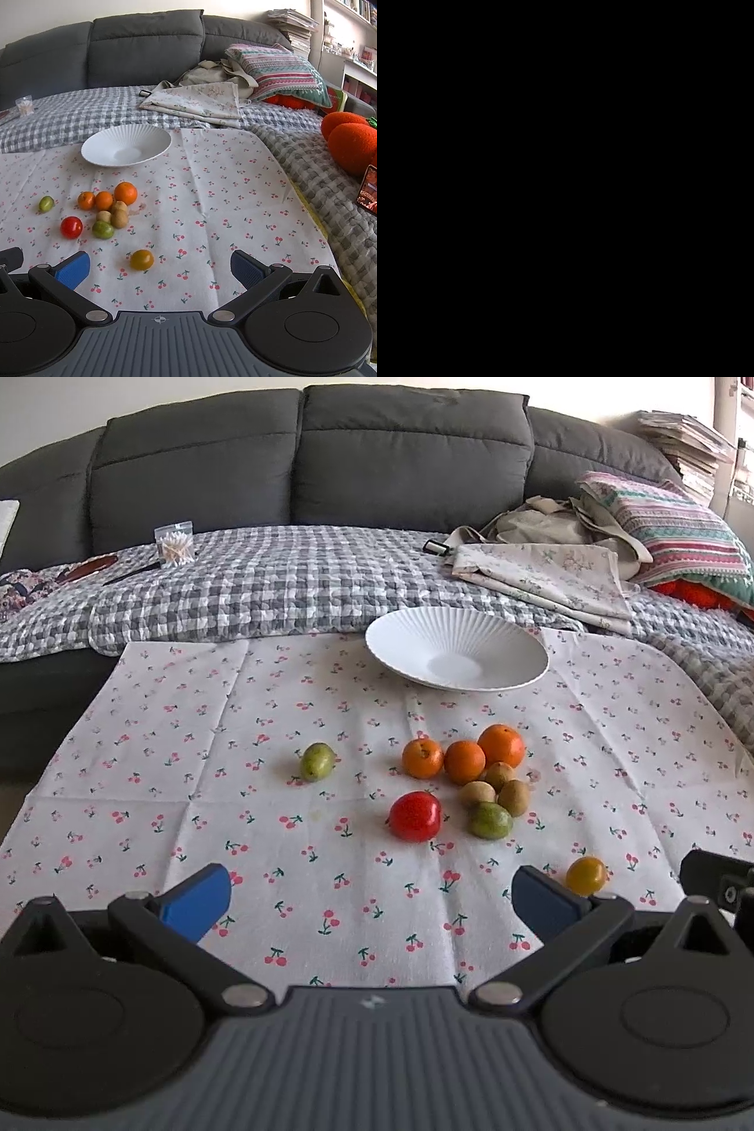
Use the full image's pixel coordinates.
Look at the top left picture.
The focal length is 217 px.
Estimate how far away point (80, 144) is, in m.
0.569
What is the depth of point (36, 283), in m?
0.072
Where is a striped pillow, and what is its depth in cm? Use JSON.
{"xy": [276, 71], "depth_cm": 59.6}
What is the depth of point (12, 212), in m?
0.382
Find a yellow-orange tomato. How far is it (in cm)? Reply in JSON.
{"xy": [142, 260], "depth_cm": 27.8}
